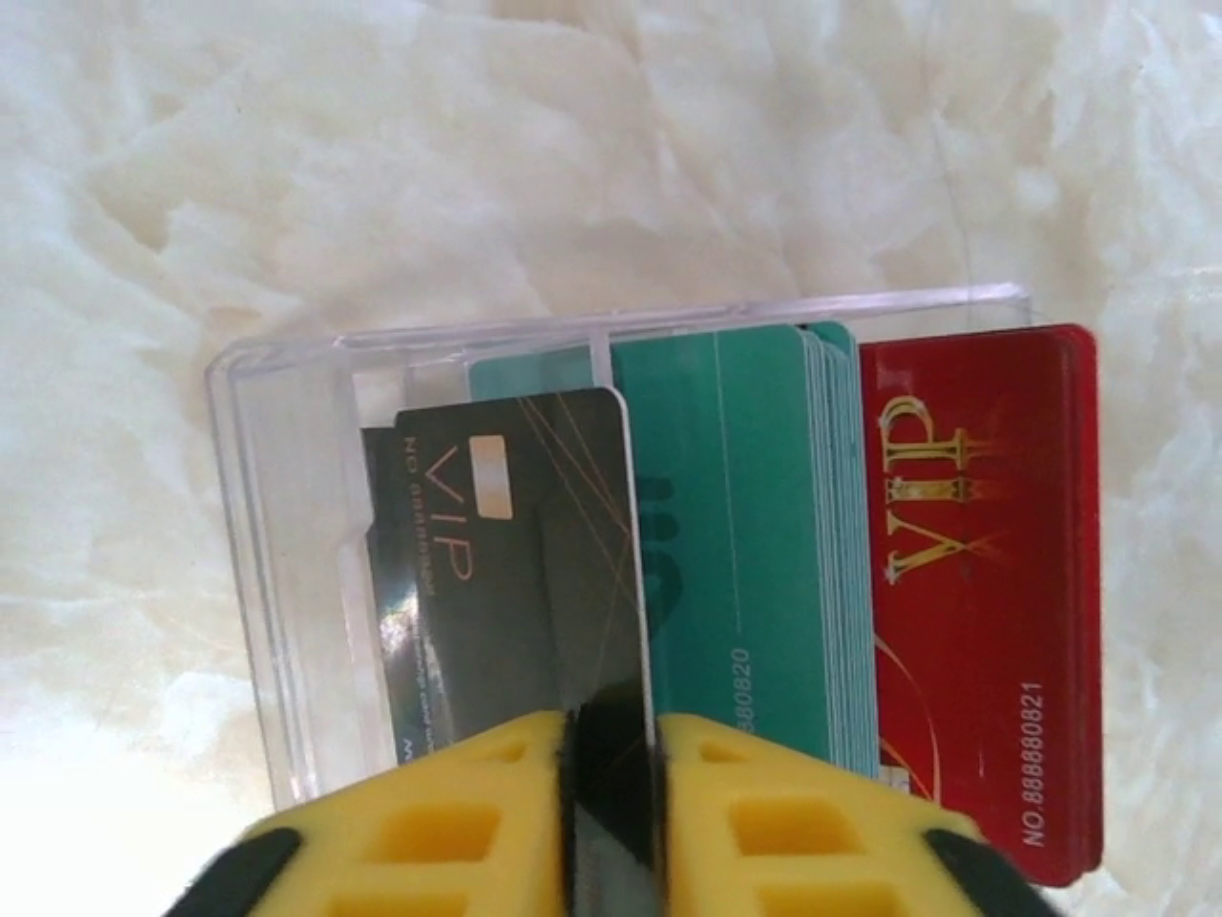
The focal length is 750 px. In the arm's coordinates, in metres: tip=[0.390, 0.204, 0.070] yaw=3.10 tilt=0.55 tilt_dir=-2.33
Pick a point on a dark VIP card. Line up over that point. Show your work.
Dark VIP card: at (506, 554)
Spot straight below the gripper: (616, 750)
Gap right in the image: about -0.012 m
Gap up in the image: about 0.024 m
Image right, in the arm's axes = (cos(yaw), sin(yaw)) = (cos(3.10), sin(3.10)) = (-0.999, 0.042)
Image up, in the arm's axes = (-sin(yaw), cos(yaw)) = (-0.042, -0.999)
Move = gap right * image right + gap up * image up = -0.012 * (-0.999, 0.042) + 0.024 * (-0.042, -0.999) = (0.011, -0.024) m
Goal = tip + move = (0.390, 0.204) + (0.011, -0.024) = (0.401, 0.180) m
Length of the move = sqrt(0.011^2 + (-0.024)^2) = 0.026 m
Lined up already (within 0.02 m)? 0.026 >= 0.02, so no
